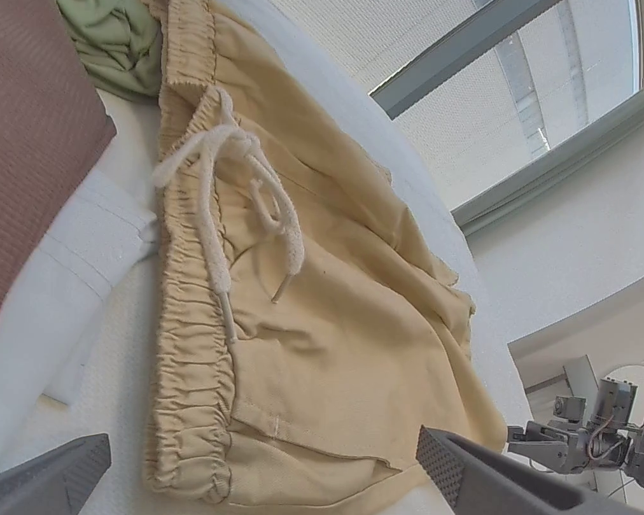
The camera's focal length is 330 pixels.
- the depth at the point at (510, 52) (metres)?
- roughly 1.316 metres
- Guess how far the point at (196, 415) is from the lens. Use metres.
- roughly 0.099 metres
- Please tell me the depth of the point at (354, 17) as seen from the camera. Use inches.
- roughly 46.0 inches
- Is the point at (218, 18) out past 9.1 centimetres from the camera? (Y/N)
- Y
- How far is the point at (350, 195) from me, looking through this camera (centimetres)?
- roughly 24.6 centimetres
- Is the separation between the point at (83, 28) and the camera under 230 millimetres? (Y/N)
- Y
